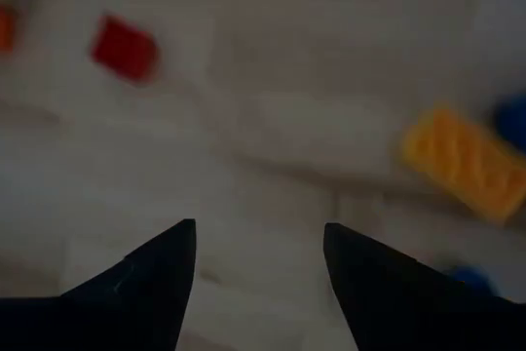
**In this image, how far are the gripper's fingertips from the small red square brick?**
155 millimeters

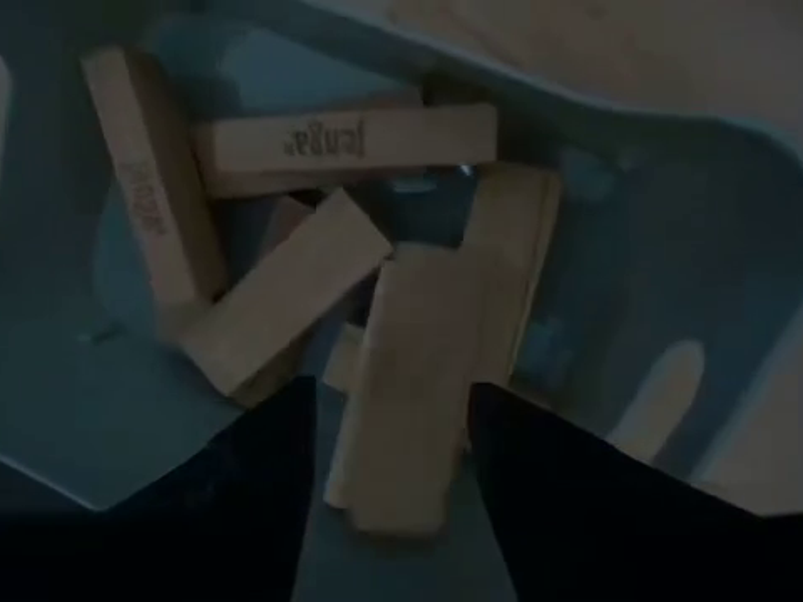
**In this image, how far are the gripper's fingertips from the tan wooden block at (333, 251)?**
61 millimeters

